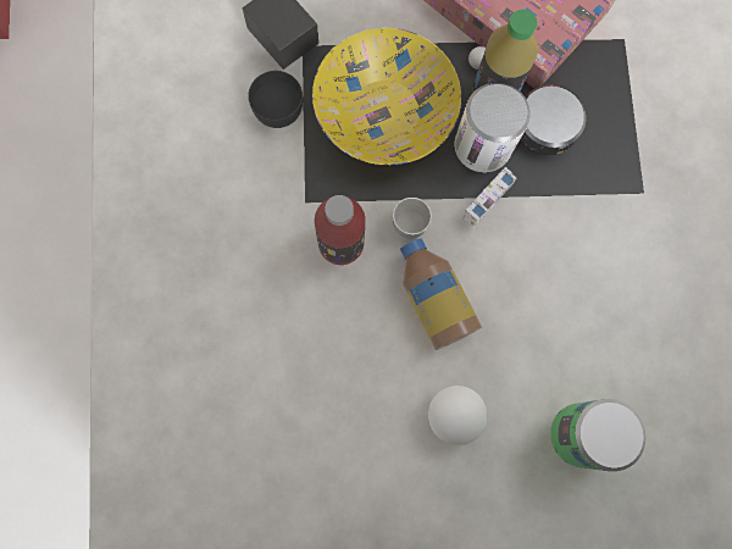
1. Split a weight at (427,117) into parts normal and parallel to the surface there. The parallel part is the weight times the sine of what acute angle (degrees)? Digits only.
43
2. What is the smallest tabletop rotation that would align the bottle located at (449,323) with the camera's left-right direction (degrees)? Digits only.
64
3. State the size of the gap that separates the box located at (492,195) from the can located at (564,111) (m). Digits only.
0.051
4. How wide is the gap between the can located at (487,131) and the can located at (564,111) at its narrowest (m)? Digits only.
0.010
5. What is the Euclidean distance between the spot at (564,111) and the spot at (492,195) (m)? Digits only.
0.146
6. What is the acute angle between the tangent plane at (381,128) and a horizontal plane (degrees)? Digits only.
0
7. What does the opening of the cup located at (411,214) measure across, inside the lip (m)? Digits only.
0.043
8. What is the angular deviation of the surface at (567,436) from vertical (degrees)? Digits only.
0
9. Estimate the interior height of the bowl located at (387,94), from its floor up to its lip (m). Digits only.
0.050
